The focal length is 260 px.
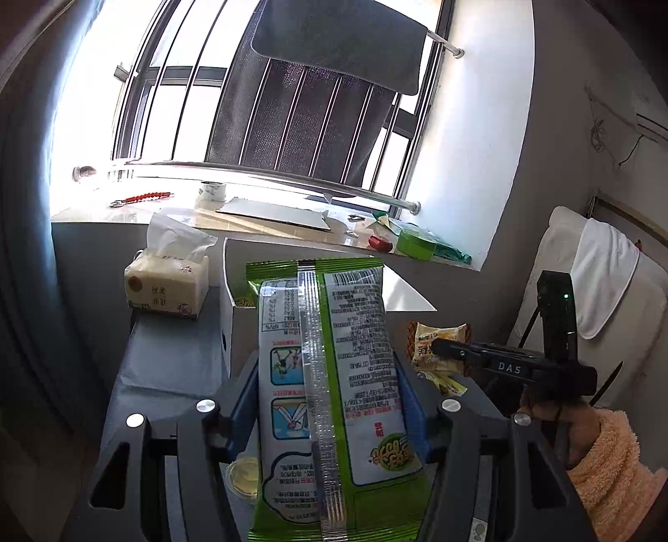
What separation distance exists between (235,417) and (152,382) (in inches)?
10.52

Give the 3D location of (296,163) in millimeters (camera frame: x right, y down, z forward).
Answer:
(-116, -444, 831)

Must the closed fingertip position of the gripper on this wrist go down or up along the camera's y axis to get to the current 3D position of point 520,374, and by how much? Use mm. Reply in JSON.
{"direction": "down", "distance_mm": 38}

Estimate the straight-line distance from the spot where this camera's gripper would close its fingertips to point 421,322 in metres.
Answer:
0.254

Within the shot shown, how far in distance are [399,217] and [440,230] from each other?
0.960 feet

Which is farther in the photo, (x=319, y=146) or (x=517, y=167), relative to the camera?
(x=319, y=146)

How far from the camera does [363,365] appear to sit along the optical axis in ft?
0.322

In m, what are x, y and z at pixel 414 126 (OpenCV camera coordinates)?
(0.378, -0.718, 0.927)

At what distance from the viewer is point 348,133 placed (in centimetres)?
81.7

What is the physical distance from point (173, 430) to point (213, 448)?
0.017 metres

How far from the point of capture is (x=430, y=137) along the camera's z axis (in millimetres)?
939

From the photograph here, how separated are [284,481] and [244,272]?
1.292 feet

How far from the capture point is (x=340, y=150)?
84.4 centimetres

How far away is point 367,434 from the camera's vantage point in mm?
82

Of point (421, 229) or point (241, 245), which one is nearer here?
point (241, 245)

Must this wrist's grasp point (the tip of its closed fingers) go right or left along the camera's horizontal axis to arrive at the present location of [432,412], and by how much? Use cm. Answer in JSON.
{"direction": "right", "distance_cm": 3.3}

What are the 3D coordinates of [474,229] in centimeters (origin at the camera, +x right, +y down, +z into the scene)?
(49.6, -20.2, 76.0)

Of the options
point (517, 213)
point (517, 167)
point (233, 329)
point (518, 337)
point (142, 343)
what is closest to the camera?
point (233, 329)

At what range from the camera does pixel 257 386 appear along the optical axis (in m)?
0.095

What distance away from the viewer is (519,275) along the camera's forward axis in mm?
820

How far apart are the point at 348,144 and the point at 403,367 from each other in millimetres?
935

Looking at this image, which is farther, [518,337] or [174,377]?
[518,337]

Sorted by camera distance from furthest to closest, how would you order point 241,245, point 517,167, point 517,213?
point 517,213
point 517,167
point 241,245

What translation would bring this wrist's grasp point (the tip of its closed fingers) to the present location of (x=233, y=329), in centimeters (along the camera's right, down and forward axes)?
(-9.7, 0.7, 11.6)

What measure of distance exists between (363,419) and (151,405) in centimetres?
26.6

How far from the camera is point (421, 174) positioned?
101.1cm

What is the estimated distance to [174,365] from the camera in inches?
11.11
